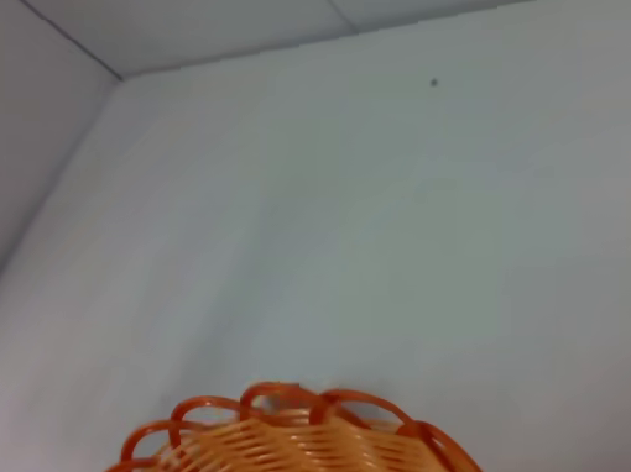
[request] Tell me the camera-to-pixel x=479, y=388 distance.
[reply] 33.4 centimetres
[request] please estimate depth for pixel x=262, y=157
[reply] 57.1 centimetres
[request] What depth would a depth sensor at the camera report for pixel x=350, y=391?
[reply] 38.5 centimetres
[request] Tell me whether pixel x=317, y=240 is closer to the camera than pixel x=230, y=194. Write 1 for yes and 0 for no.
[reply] 1
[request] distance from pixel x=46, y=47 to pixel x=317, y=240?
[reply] 49.7 centimetres
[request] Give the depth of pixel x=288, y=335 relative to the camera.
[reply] 44.3 centimetres
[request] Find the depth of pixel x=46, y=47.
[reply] 82.2 centimetres
